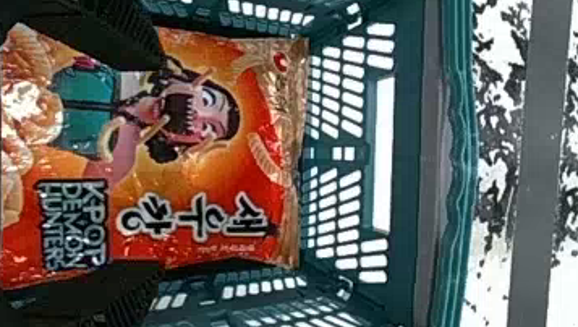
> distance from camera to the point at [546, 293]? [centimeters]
Roughly 176 cm.
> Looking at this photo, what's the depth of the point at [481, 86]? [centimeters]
Roughly 149 cm.
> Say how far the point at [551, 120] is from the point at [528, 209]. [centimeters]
Roughly 46 cm.
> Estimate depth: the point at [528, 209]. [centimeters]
Roughly 167 cm.
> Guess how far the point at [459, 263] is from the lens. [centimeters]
Roughly 16 cm.
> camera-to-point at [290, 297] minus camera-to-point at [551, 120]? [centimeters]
Roughly -149 cm.
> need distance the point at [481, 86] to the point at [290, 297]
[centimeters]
Roughly 157 cm.
